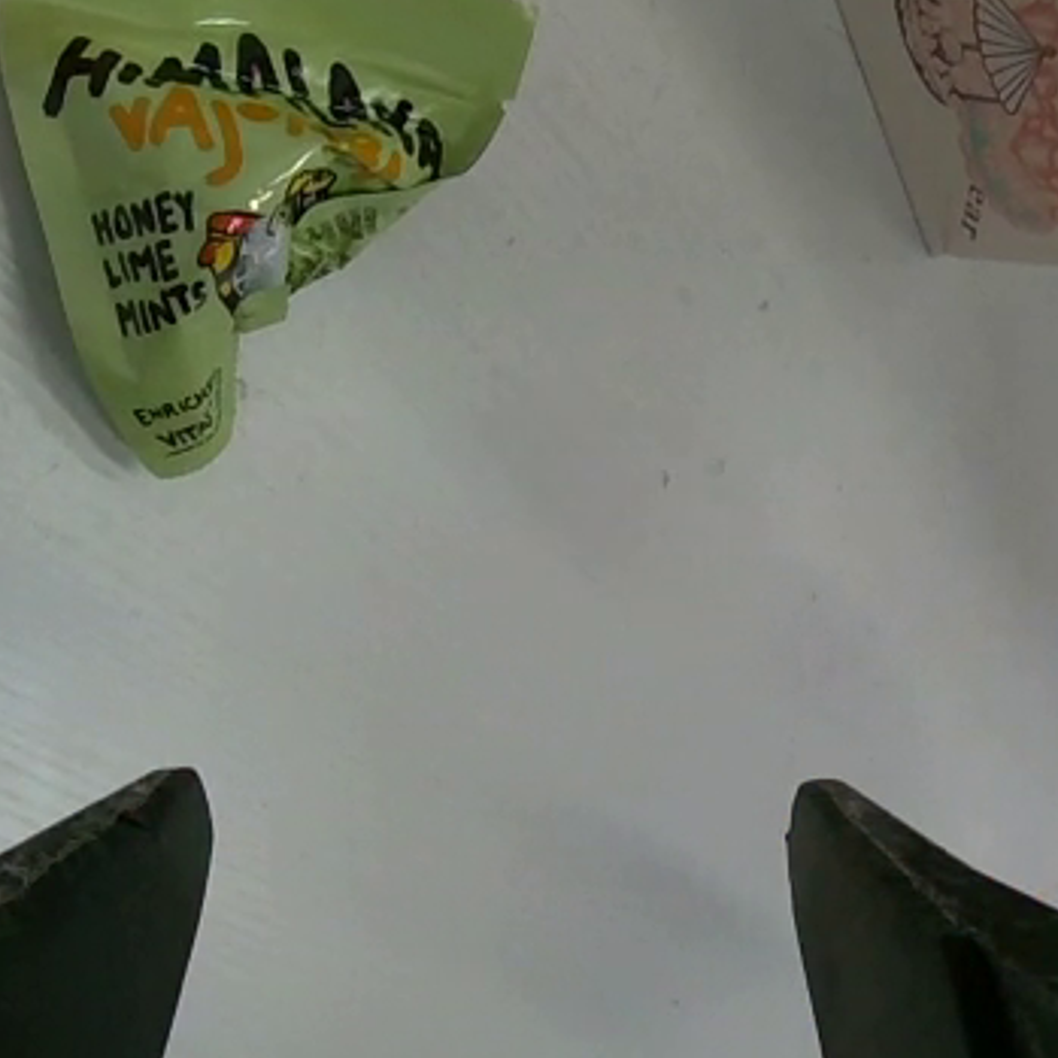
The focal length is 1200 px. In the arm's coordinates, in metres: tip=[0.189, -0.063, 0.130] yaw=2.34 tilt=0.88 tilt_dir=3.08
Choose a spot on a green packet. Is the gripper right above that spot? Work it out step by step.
Green packet: at (237, 98)
Spot straight below the gripper: (118, 600)
Offset right in the picture ≈ 0.019 m
Offset up in the picture ≈ 0.087 m
Picture right, in the arm's axes = (cos(yaw), sin(yaw)) = (cos(2.34), sin(2.34)) = (-0.696, 0.718)
Picture up, in the arm's axes = (-sin(yaw), cos(yaw)) = (-0.718, -0.696)
Move = offset right × picture right + offset up × picture up = 0.019 × (-0.696, 0.718) + 0.087 × (-0.718, -0.696) = (-0.076, -0.047) m
New position = tip + move = (0.189, -0.063) + (-0.076, -0.047) = (0.113, -0.110) m
Length of the move = √((-0.076)² + (-0.047)²) = 0.089 m
Lined up (within 0.02 m)? 0.089 ≥ 0.02, so no
